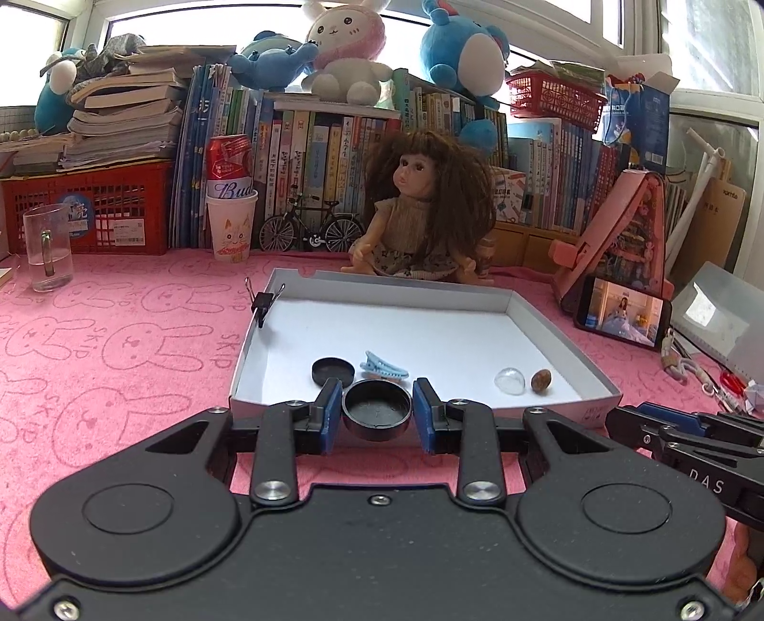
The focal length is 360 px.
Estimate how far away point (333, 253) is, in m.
0.567
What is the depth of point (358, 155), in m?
0.557
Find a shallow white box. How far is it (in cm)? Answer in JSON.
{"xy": [452, 335], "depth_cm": 37.8}
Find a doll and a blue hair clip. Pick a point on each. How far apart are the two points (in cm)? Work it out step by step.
Doll: pixel (428, 186), depth ≈ 47.3 cm
Blue hair clip: pixel (375, 365), depth ≈ 28.1 cm
Offset in the image plane ≈ 22.2 cm
Depth offset = 47.3 − 28.1 = 19.2 cm
Straight-line distance = √(offset in the image plane² + depth offset²) = √(22.2² + 19.2²) = 29.4 cm
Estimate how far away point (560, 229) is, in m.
0.677
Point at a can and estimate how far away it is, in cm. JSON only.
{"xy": [229, 154], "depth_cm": 41.5}
